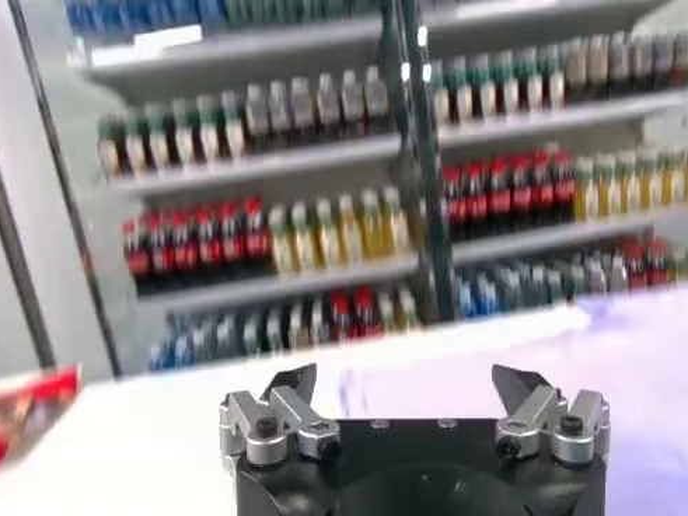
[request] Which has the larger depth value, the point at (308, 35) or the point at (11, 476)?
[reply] The point at (308, 35)
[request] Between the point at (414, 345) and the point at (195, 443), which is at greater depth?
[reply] The point at (414, 345)
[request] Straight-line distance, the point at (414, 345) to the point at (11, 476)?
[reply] 36.7cm
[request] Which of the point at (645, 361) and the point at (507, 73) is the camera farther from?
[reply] The point at (507, 73)
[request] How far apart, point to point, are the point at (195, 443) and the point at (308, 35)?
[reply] 108.1cm
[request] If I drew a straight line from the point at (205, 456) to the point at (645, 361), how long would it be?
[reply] 38.0cm
